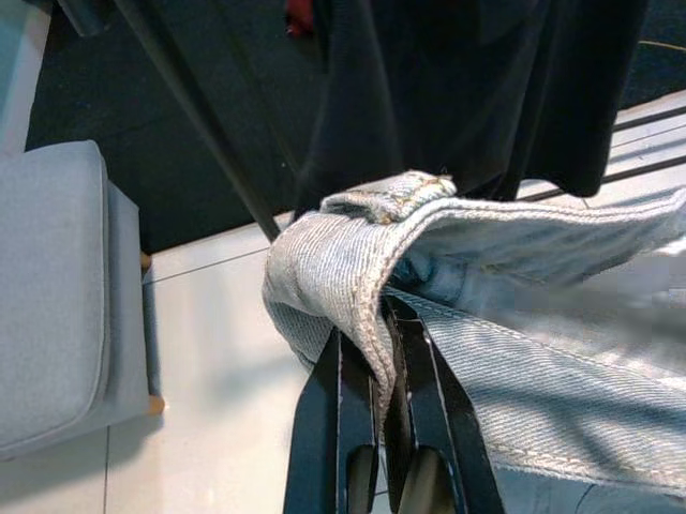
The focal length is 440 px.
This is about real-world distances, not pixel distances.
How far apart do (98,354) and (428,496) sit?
668mm

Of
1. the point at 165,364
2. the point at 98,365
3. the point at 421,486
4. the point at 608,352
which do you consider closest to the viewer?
the point at 421,486

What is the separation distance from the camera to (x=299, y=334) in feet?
0.39

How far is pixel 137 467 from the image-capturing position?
0.86 meters

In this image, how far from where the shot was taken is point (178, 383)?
922 millimetres

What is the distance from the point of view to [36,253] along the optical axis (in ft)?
2.32

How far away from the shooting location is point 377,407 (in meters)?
0.07

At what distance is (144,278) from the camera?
3.464 feet

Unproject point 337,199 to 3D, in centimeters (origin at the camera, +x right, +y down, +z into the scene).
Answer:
(-0.2, -1.3, 10.2)

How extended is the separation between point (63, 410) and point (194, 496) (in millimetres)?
356

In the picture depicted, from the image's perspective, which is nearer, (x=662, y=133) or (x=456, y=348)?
(x=456, y=348)

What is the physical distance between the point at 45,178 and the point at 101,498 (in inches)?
24.50

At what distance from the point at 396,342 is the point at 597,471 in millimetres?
62

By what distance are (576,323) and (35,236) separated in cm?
83.3

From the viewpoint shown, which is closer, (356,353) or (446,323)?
(356,353)

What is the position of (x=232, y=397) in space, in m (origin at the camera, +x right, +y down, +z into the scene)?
(-0.233, 0.288, 0.885)

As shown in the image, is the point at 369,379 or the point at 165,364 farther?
the point at 165,364

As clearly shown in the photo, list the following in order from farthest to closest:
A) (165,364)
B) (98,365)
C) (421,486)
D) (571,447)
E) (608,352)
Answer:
(165,364), (98,365), (608,352), (571,447), (421,486)

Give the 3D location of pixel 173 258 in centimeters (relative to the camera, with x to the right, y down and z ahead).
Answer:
(-42.4, 0.6, 106.6)

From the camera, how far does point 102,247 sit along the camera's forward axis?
27.92 inches

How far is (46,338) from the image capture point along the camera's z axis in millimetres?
619

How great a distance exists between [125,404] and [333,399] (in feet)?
2.36

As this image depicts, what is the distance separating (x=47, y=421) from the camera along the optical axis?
0.56 metres
